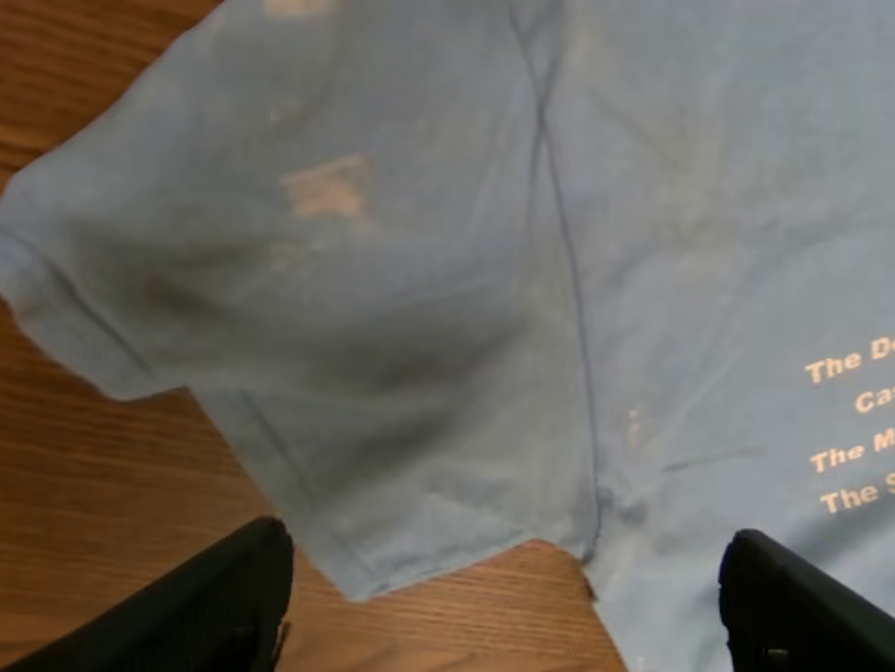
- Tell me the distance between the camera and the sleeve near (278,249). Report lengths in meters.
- 0.184 meters
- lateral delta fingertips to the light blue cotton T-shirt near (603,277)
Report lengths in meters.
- Right 0.031 meters
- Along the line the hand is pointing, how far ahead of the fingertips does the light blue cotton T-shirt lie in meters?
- 0.120 meters
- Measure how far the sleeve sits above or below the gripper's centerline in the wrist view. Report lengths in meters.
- Up 0.015 meters
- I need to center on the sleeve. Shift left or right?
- Left
